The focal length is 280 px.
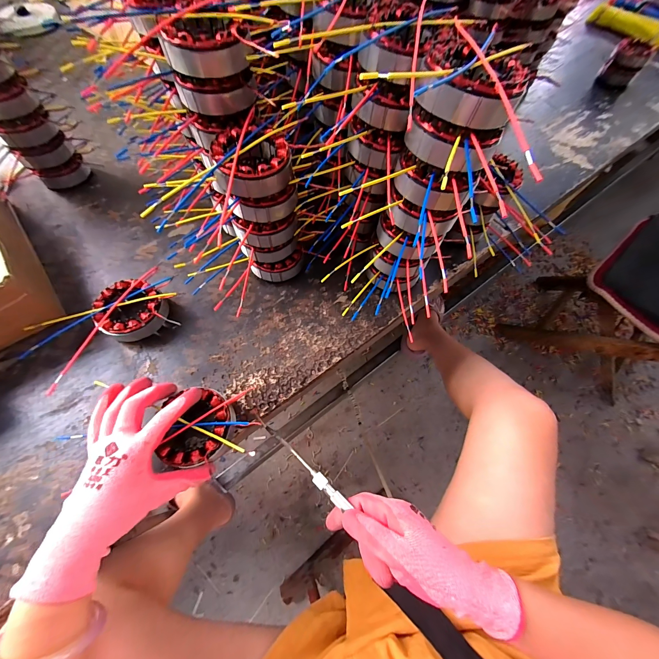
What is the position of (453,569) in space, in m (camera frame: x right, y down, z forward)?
(0.103, 0.200, 0.233)

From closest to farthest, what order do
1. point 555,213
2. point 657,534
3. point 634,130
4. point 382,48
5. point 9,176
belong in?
point 382,48 → point 9,176 → point 634,130 → point 657,534 → point 555,213

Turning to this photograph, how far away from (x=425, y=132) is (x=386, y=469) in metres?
0.83

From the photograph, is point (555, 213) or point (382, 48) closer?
point (382, 48)

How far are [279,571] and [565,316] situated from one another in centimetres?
125.6

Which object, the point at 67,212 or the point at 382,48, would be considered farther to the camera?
the point at 67,212

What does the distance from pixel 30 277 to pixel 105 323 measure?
0.15m

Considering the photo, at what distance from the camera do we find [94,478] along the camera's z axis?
25.1cm

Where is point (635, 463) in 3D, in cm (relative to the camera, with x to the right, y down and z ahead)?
(91.8, 40.3, 84.0)

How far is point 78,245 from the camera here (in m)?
0.47

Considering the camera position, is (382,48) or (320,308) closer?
(382,48)

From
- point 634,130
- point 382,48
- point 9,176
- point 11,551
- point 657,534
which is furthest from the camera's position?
point 657,534

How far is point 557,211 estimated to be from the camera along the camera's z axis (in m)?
1.07

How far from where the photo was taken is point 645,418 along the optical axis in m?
0.89

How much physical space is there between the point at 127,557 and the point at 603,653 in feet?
1.58

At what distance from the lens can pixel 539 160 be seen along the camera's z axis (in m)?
0.62

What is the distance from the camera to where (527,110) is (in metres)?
0.73

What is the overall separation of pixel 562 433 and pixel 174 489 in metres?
1.10

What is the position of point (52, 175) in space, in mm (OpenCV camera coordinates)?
(-496, -277, 502)

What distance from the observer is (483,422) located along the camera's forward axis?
1.481 feet

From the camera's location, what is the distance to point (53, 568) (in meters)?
0.21

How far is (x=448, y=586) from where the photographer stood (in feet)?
0.74

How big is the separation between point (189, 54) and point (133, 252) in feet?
1.02
